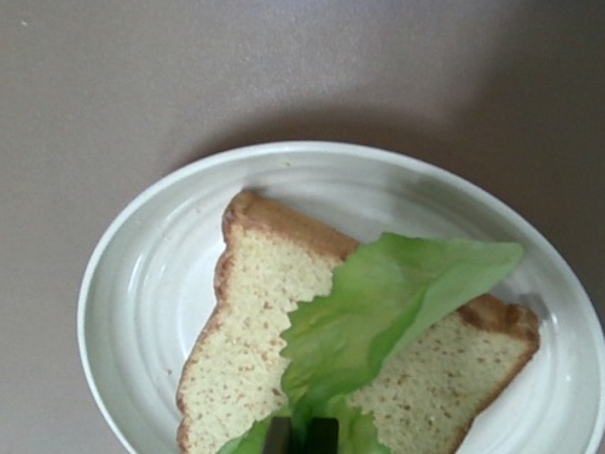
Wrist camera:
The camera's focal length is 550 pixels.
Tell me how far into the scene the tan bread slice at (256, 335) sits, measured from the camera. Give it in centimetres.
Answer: 19.9
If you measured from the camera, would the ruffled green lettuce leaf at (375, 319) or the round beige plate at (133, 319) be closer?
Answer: ruffled green lettuce leaf
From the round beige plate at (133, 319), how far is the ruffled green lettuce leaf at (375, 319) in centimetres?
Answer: 11.7
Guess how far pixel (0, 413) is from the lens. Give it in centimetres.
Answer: 30.0
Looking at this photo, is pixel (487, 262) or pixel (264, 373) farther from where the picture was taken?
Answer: pixel (264, 373)
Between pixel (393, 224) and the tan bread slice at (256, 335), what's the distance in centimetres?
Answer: 6.3
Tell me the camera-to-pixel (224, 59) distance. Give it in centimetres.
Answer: 18.6
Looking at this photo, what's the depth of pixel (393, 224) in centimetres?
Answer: 18.6
